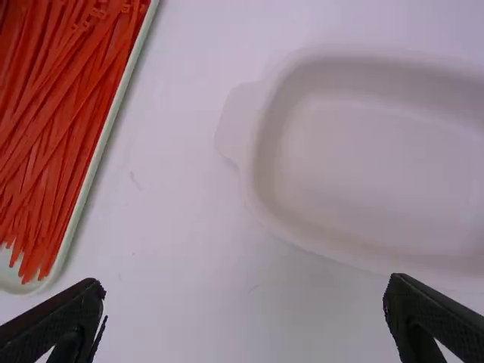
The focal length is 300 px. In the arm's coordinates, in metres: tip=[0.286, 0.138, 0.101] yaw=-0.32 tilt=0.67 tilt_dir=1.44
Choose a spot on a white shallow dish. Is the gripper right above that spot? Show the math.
White shallow dish: pixel (355, 147)
Spot straight below the gripper: (273, 266)
Error right in the image ≈ 0.068 m
Error up in the image ≈ 0.090 m
Image right, in the arm's axes = (cos(yaw), sin(yaw)) = (cos(-0.32), sin(-0.32)) = (0.949, -0.315)
Image up, in the arm's axes = (-sin(yaw), cos(yaw)) = (0.315, 0.949)
Move = error right · image right + error up · image up = 0.068 · (0.949, -0.315) + 0.090 · (0.315, 0.949) = (0.093, 0.064) m
New position = tip + move = (0.286, 0.138) + (0.093, 0.064) = (0.379, 0.202) m
Length of the move = √(0.093² + 0.064²) = 0.113 m
Lined up (within 0.02 m)? 0.113 ≥ 0.02, so no
